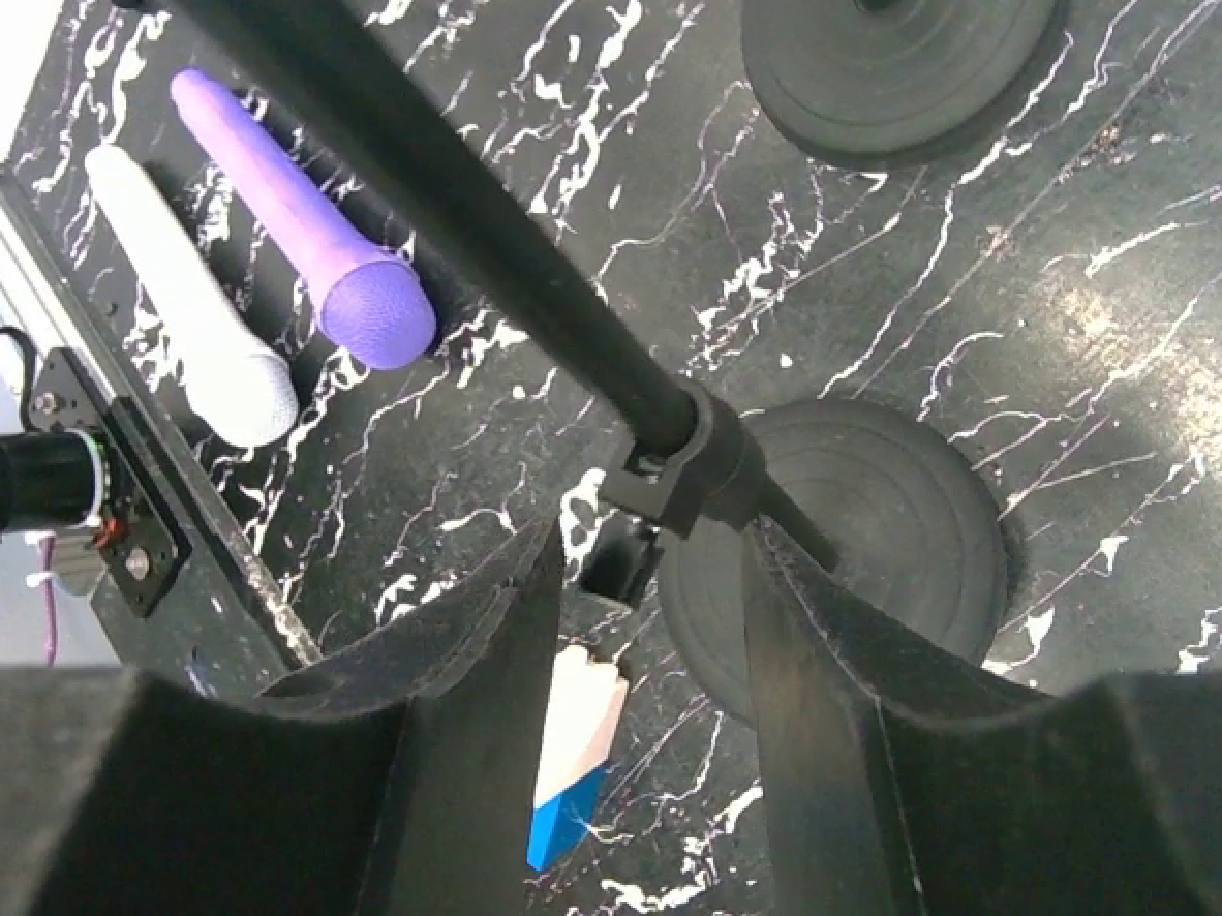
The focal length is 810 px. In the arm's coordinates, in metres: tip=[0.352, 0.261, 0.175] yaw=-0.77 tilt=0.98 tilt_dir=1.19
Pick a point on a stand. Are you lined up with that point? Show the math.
Stand: at (894, 42)
Going straight down, the gripper lands at: (676, 530)
Offset right in the image ≈ 0.014 m
Offset up in the image ≈ 0.148 m
Image right, in the arm's axes = (cos(yaw), sin(yaw)) = (cos(-0.77), sin(-0.77)) = (0.718, -0.696)
Image up, in the arm's axes = (-sin(yaw), cos(yaw)) = (0.696, 0.718)
Move = offset right * image right + offset up * image up = 0.014 * (0.718, -0.696) + 0.148 * (0.696, 0.718) = (0.113, 0.097) m
New position = tip + move = (0.352, 0.261) + (0.113, 0.097) = (0.465, 0.358) m
Length of the move = sqrt(0.113^2 + 0.097^2) = 0.149 m
Lined up (within 0.02 m)? 0.149 >= 0.02, so no
